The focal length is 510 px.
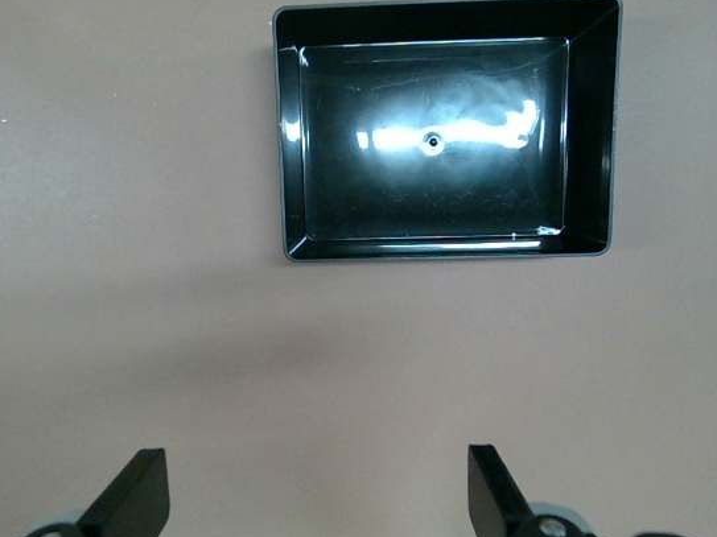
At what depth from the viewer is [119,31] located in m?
0.562

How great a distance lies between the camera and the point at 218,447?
65.0 centimetres

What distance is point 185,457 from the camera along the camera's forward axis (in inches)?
25.72

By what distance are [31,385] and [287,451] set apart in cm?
33.7

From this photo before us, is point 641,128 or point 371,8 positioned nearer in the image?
point 371,8

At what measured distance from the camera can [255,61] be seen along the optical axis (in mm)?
566

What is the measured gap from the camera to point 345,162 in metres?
0.586

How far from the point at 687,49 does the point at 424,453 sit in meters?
0.552

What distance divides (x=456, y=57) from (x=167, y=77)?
1.063 feet

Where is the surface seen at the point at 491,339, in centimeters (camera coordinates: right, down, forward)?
(16.0, 8.6, 61.5)

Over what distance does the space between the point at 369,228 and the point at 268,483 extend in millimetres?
355

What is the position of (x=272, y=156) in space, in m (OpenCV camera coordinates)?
(-0.098, -0.129, 0.585)

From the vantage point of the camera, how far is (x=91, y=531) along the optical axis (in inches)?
4.39

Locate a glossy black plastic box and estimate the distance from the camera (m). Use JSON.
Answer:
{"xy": [593, 124], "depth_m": 0.527}

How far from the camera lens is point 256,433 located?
0.645m

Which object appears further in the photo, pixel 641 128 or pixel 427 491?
pixel 427 491

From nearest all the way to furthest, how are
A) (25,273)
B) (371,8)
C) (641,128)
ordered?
(371,8) < (641,128) < (25,273)

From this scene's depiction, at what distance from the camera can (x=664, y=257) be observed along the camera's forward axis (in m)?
0.593
